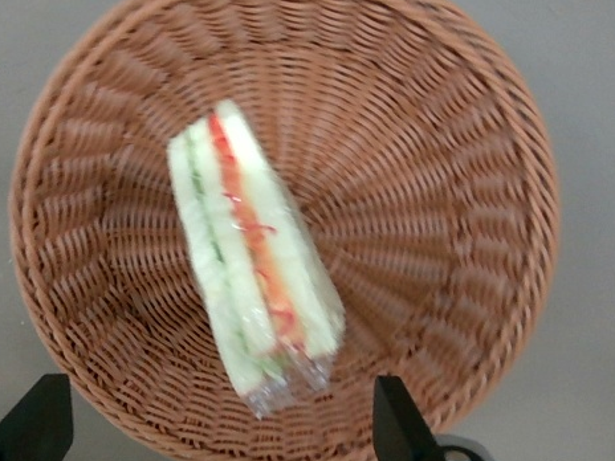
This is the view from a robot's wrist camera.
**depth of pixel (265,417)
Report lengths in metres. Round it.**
About 0.33m.

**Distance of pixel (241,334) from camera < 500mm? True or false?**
True

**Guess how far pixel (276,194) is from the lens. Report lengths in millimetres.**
Around 245mm.

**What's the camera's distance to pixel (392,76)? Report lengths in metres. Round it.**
The depth is 0.30m.

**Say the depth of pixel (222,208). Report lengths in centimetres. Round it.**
I'd say 24cm.

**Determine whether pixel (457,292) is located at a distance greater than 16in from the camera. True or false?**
False

